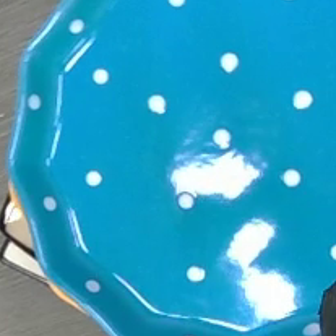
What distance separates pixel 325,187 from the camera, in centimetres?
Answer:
roughly 30.4 centimetres
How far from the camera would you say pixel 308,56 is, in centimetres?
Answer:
roughly 30.4 centimetres
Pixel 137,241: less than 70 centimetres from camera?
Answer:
yes
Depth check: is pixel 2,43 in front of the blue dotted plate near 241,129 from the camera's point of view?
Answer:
no
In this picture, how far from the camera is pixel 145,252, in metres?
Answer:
roughly 0.321 metres
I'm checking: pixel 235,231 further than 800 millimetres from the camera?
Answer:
no
